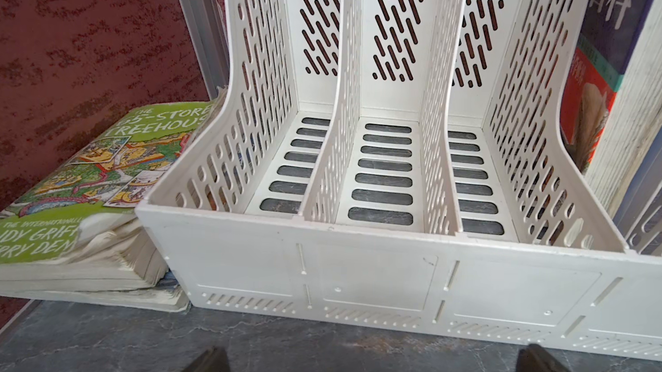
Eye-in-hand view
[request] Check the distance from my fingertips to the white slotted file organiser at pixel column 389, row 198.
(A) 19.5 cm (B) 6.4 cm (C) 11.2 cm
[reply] A
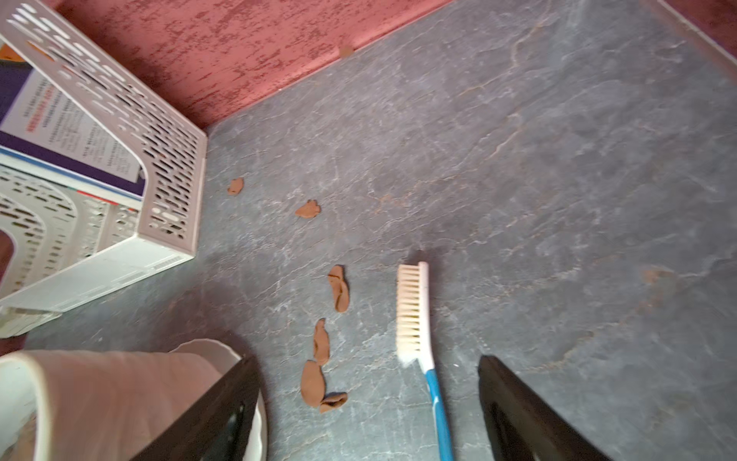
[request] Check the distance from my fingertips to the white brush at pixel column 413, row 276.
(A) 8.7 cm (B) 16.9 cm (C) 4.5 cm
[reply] B
